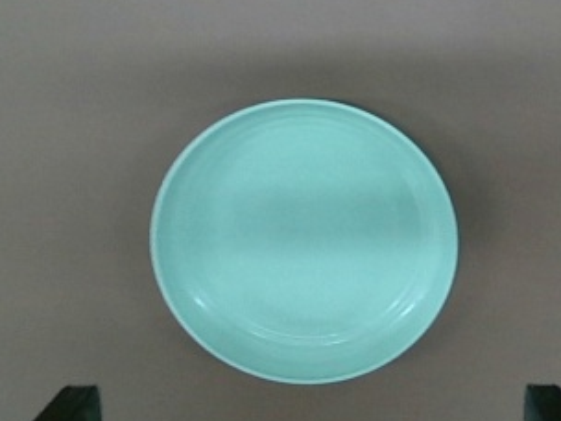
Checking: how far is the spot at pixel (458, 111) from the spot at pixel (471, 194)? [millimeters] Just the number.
58
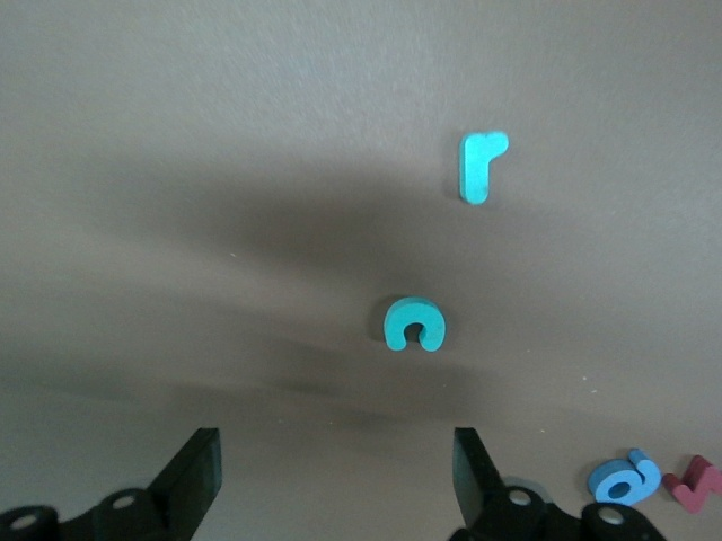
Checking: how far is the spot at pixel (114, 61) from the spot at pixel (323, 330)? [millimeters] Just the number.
122
